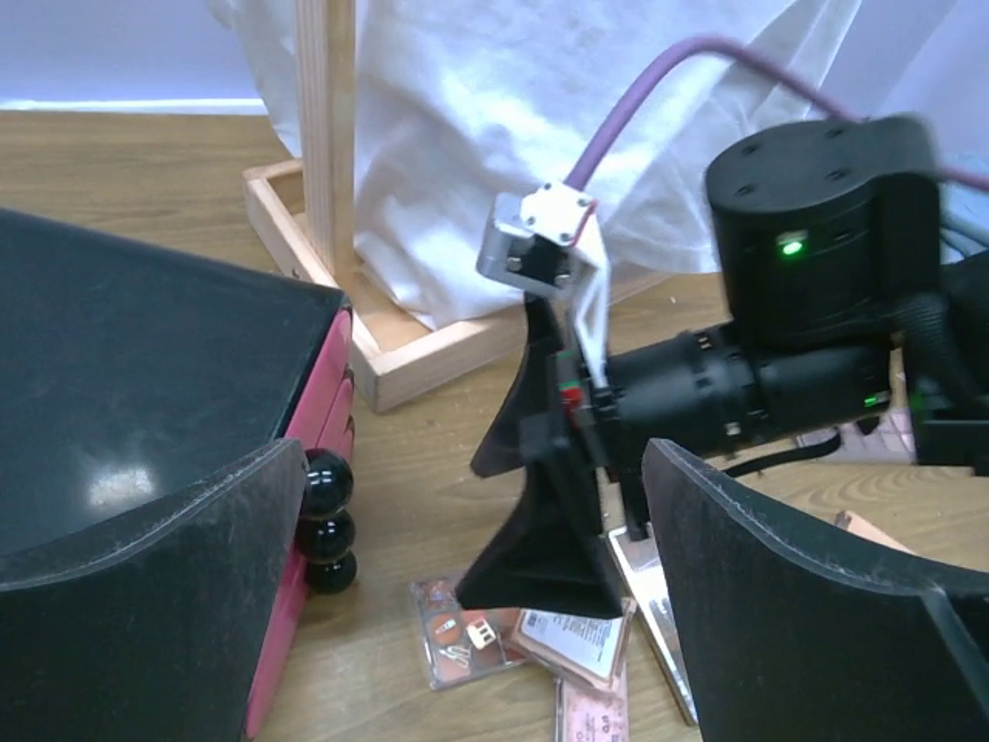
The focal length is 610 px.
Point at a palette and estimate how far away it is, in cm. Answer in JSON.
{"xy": [465, 650], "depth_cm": 36.9}
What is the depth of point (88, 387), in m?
0.24
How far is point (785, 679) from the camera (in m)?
0.08
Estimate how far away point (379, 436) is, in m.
0.45
